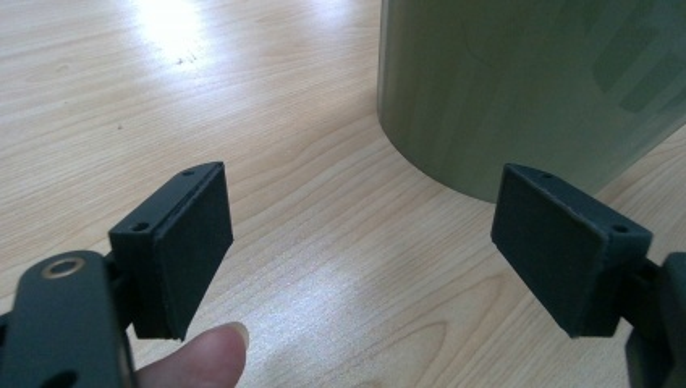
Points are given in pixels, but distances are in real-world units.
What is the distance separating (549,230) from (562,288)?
1.4 centimetres

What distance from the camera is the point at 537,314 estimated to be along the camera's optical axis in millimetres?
160

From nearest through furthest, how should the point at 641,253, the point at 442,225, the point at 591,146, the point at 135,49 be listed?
1. the point at 641,253
2. the point at 591,146
3. the point at 442,225
4. the point at 135,49

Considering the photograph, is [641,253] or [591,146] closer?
[641,253]

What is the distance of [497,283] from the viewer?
168 mm

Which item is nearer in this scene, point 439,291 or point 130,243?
point 130,243

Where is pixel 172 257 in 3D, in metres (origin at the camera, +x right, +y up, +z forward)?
(-0.037, -0.014, 0.076)

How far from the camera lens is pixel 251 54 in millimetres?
283

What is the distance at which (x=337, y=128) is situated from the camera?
0.760 ft

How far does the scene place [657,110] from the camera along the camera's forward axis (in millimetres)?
138

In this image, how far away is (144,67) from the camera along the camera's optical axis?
26.5 centimetres

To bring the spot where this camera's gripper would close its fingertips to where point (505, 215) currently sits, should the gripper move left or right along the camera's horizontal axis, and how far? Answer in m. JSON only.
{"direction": "right", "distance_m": 0.043}

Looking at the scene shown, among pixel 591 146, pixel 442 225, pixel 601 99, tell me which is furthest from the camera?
pixel 442 225

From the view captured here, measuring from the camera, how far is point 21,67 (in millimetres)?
257

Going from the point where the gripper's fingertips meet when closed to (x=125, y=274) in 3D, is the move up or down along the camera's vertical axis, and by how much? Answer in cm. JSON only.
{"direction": "down", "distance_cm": 2.1}

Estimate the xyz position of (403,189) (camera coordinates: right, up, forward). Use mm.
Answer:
(35, 2, 202)

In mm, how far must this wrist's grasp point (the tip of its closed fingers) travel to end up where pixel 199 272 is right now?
51

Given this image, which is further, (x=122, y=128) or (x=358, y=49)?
(x=358, y=49)

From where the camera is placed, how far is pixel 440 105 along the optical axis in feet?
0.558

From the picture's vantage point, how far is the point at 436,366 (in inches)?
5.68

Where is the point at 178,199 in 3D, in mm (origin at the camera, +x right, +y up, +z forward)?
(-39, -1, 83)

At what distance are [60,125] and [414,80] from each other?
0.221m

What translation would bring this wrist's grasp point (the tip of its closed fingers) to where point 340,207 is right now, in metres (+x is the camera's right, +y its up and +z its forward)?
(-0.006, -0.012, 0.084)

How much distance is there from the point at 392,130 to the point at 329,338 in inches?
5.01

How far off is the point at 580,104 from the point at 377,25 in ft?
0.755

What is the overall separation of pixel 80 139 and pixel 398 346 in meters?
0.220

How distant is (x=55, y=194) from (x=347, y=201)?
158mm
